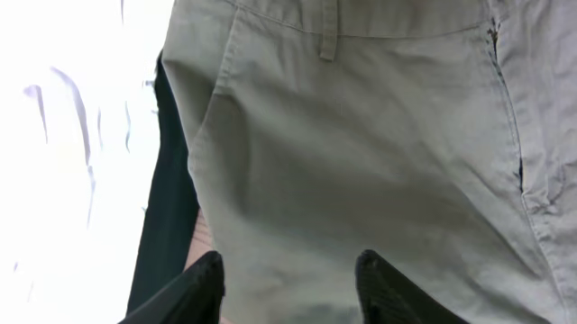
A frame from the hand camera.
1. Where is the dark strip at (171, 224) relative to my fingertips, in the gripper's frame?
10.0 centimetres to the left, 8.3 centimetres down and 12.7 centimetres forward.
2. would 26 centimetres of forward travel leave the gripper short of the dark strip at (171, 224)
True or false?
False.
